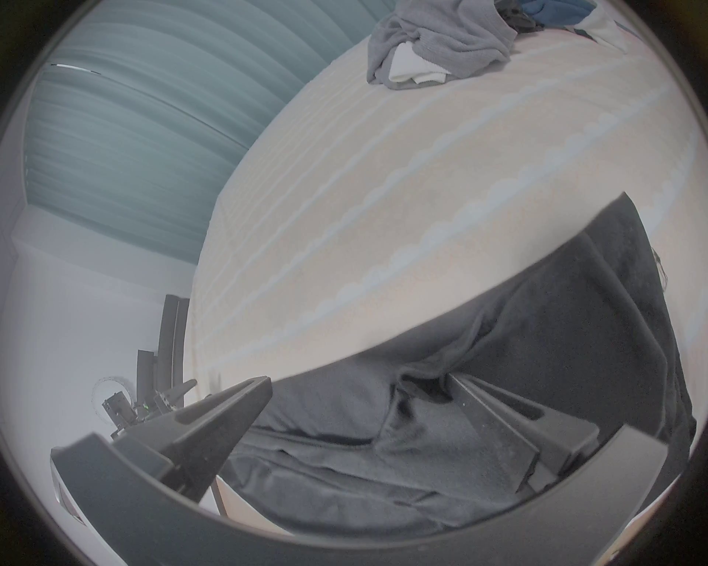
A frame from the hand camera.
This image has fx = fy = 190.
the point at (488,251) depth (from camera): 105 mm
more distant of the point at (311,216) / the point at (296,409): The point at (311,216)
camera depth of the point at (458,220): 121 mm
the point at (323,222) observed depth: 215 mm
distance from camera to the point at (321,228): 214 mm
